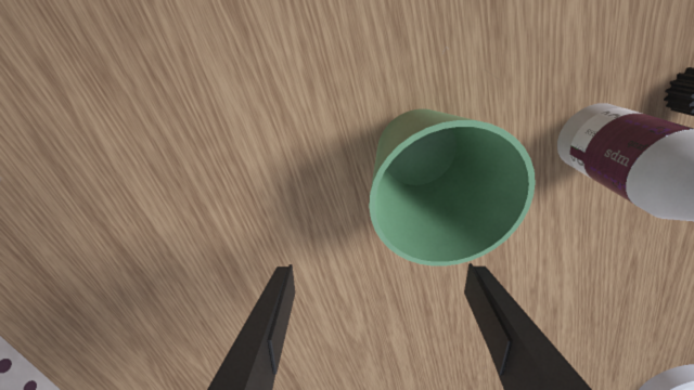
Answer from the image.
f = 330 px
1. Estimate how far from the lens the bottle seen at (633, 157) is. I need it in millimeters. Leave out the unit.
179
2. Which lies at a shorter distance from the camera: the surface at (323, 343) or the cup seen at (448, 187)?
cup seen at (448, 187)
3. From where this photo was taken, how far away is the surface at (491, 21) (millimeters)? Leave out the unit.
203
